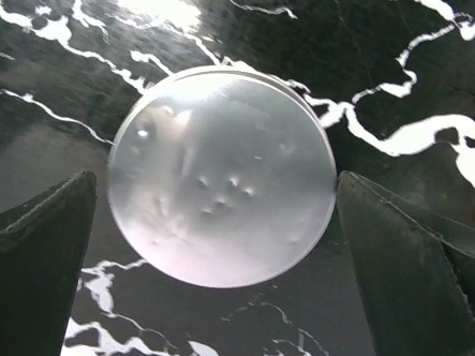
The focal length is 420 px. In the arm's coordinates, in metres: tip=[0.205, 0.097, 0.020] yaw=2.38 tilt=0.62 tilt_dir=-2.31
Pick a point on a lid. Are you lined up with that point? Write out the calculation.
Lid: at (222, 176)
Going straight down, the gripper lands at: (214, 181)
Gap right in the image ≈ 0.003 m
Gap up in the image ≈ 0.006 m
Image right, in the arm's axes = (cos(yaw), sin(yaw)) = (cos(2.38), sin(2.38)) = (-0.724, 0.690)
Image up, in the arm's axes = (-sin(yaw), cos(yaw)) = (-0.690, -0.724)
Move = gap right × image right + gap up × image up = 0.003 × (-0.724, 0.690) + 0.006 × (-0.690, -0.724) = (-0.006, -0.002) m
New position = tip + move = (0.205, 0.097) + (-0.006, -0.002) = (0.199, 0.095) m
Length of the move = √((-0.006)² + (-0.002)²) = 0.006 m
Lined up (within 0.02 m)? 0.006 < 0.02, so yes
